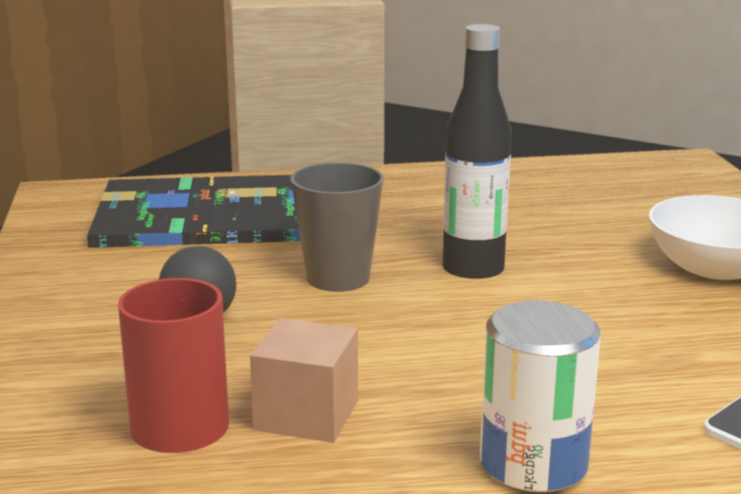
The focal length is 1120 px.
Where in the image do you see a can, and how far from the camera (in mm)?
(539,395), 710 mm

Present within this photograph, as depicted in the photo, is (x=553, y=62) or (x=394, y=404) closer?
(x=394, y=404)

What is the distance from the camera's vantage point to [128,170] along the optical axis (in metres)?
4.138

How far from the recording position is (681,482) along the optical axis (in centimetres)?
75.4

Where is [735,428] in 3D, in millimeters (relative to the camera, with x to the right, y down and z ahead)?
(261, 129, 802)

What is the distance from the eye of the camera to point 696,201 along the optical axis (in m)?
1.125

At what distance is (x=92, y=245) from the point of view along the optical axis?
112.5cm

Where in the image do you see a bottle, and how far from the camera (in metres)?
(477, 164), 1.013 metres

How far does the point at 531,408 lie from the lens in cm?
71.5

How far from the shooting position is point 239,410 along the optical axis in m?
0.840

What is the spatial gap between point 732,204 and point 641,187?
17.9 centimetres

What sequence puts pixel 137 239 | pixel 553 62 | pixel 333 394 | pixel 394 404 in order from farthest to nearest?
pixel 553 62 > pixel 137 239 > pixel 394 404 > pixel 333 394

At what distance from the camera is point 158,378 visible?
0.764m

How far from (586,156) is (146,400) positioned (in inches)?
30.81

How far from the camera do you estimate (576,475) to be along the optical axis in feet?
2.439

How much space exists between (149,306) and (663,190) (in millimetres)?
692

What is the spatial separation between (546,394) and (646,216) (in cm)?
54.6

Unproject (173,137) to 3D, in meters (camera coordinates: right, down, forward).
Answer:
(-0.761, -0.421, 4.331)

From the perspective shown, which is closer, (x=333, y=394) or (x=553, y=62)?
(x=333, y=394)
